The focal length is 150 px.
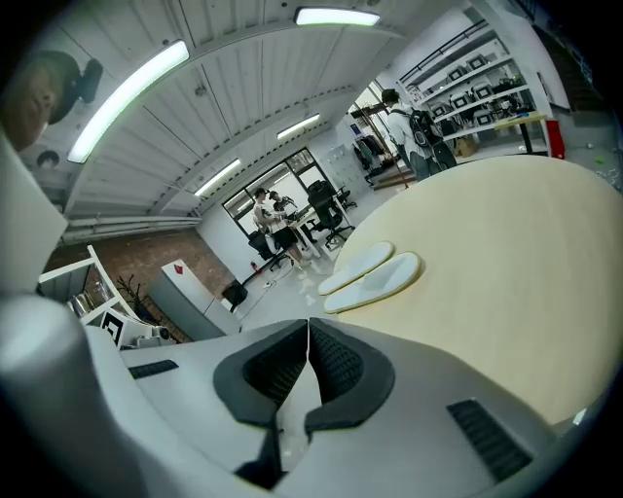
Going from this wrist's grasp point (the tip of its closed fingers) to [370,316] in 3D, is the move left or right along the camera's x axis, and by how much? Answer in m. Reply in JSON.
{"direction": "right", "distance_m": 0.140}

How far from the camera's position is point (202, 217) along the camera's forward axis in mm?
4129

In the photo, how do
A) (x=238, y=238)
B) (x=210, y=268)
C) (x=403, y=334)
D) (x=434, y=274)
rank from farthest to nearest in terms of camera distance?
(x=238, y=238) > (x=210, y=268) > (x=434, y=274) > (x=403, y=334)

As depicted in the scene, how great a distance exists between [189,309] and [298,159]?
5.00 meters

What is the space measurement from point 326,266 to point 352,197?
3341 millimetres

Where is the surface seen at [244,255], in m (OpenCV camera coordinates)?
(-2.073, 0.300, 4.631)

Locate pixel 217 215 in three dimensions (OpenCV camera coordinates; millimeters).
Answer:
(-2904, -996, 4265)

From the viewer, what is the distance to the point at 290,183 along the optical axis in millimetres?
4717

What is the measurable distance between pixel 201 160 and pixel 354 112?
20.915 feet

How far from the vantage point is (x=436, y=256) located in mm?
282

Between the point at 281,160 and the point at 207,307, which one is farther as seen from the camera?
the point at 281,160

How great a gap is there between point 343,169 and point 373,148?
1.63 m

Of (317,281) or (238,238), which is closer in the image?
(317,281)

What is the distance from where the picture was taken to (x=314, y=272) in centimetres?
248.1

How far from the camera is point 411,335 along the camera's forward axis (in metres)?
0.19

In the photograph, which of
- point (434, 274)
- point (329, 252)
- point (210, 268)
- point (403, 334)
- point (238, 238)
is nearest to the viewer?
point (403, 334)

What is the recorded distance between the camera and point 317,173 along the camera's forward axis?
4.77 metres

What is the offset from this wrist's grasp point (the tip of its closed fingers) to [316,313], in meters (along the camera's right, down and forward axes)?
(0.113, 0.730, 1.506)

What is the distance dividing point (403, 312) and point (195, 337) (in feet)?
8.98

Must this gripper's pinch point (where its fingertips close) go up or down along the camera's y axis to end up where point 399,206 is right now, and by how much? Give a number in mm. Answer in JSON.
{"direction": "up", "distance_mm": 241}

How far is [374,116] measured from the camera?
5.14 metres

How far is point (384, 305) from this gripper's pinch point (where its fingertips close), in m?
0.25

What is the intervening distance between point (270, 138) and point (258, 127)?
1.04 meters

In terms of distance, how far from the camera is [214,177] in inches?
105.66

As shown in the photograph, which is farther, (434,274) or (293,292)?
(293,292)

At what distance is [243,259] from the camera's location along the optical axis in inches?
182.33

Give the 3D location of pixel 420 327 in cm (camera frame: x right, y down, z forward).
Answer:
(18.9, 13.7, 19.4)
